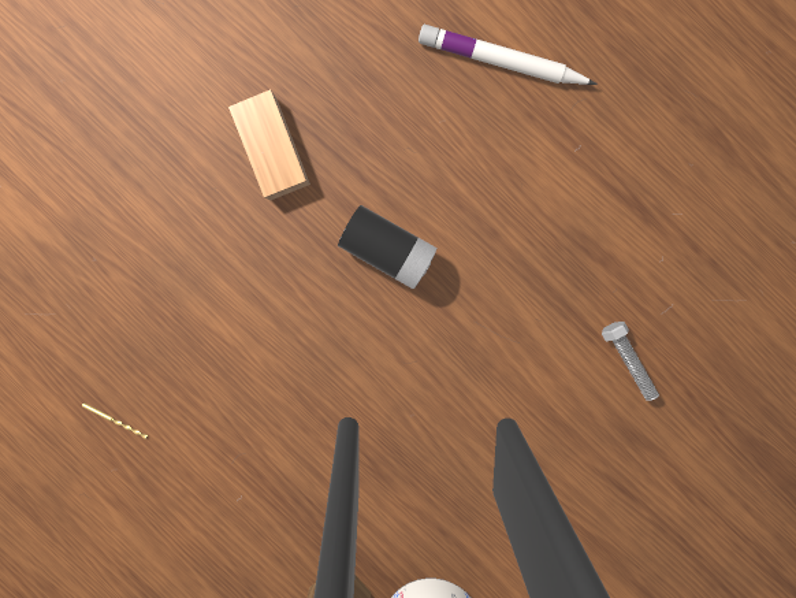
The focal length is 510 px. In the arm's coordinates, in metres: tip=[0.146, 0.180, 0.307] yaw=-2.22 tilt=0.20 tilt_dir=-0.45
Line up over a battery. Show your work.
Battery: at (387, 247)
Where the gripper would land: (403, 311)
Error right in the image ≈ -0.011 m
Error up in the image ≈ 0.047 m
Image right, in the arm's axes = (cos(yaw), sin(yaw)) = (cos(-2.22), sin(-2.22)) = (-0.605, -0.797)
Image up, in the arm's axes = (-sin(yaw), cos(yaw)) = (0.797, -0.605)
Move = error right × image right + error up × image up = -0.011 × (-0.605, -0.797) + 0.047 × (0.797, -0.605) = (0.044, -0.020) m
New position = tip + move = (0.146, 0.180) + (0.044, -0.020) = (0.190, 0.160) m
Length of the move = √(0.044² + (-0.020)²) = 0.048 m
Lined up before the move (within 0.02 m)? 0.048 ≥ 0.02, so no
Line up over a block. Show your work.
Block: at (268, 145)
Where the gripper would land: (403, 311)
Error right in the image ≈ -0.094 m
Error up in the image ≈ 0.117 m
Image right, in the arm's axes = (cos(yaw), sin(yaw)) = (cos(-2.22), sin(-2.22)) = (-0.605, -0.797)
Image up, in the arm's axes = (-sin(yaw), cos(yaw)) = (0.797, -0.605)
Move = error right × image right + error up × image up = -0.094 × (-0.605, -0.797) + 0.117 × (0.797, -0.605) = (0.150, 0.004) m
New position = tip + move = (0.146, 0.180) + (0.150, 0.004) = (0.296, 0.184) m
Length of the move = √(0.150² + 0.004²) = 0.150 m
Lined up before the move (within 0.02 m)? 0.150 ≥ 0.02, so no
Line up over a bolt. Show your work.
Bolt: at (629, 357)
Where the gripper would land: (403, 311)
Error right in the image ≈ 0.158 m
Error up in the image ≈ -0.029 m
Image right, in the arm's axes = (cos(yaw), sin(yaw)) = (cos(-2.22), sin(-2.22)) = (-0.605, -0.797)
Image up, in the arm's axes = (-sin(yaw), cos(yaw)) = (0.797, -0.605)
Move = error right × image right + error up × image up = 0.158 × (-0.605, -0.797) + (-0.029) × (0.797, -0.605) = (-0.119, -0.108) m
New position = tip + move = (0.146, 0.180) + (-0.119, -0.108) = (0.027, 0.072) m
Length of the move = √((-0.119)² + (-0.108)²) = 0.161 m
Lined up before the move (within 0.02 m)? 0.161 ≥ 0.02, so no
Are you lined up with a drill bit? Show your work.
Drill bit: at (111, 419)
Where the gripper would land: (403, 311)
Error right in the image ≈ -0.218 m
Error up in the image ≈ -0.083 m
Image right, in the arm's axes = (cos(yaw), sin(yaw)) = (cos(-2.22), sin(-2.22)) = (-0.605, -0.797)
Image up, in the arm's axes = (-sin(yaw), cos(yaw)) = (0.797, -0.605)
Move = error right × image right + error up × image up = -0.218 × (-0.605, -0.797) + (-0.083) × (0.797, -0.605) = (0.066, 0.224) m
New position = tip + move = (0.146, 0.180) + (0.066, 0.224) = (0.212, 0.404) m
Length of the move = √(0.066² + 0.224²) = 0.234 m
Lined up (within 0.02 m)? 0.234 ≥ 0.02, so no
